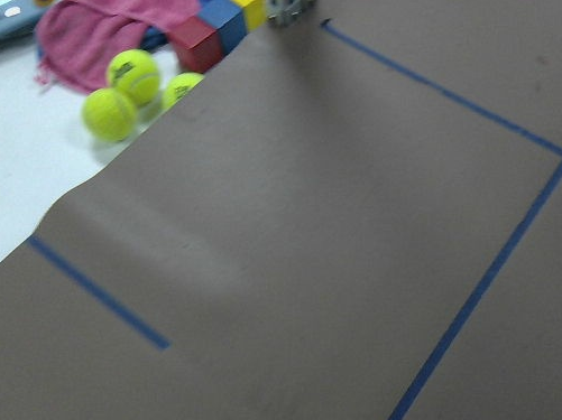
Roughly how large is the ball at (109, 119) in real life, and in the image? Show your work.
Physical size ≈ 6.5 cm
Endpoints: (109, 89), (109, 140)
Apparent size = 140 - 89 = 51 px
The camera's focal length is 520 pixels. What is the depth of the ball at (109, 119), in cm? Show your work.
Depth = focal length * physical size / apparent size = 520 * 6.5 / 51 = 66.3 cm
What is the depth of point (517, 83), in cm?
61.1
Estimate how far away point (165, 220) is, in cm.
53.4
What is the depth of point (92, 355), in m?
0.474
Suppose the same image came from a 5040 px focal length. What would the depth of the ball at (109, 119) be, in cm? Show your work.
Depth = focal length * physical size / apparent size = 5040 * 6.5 / 51 = 642.4 cm
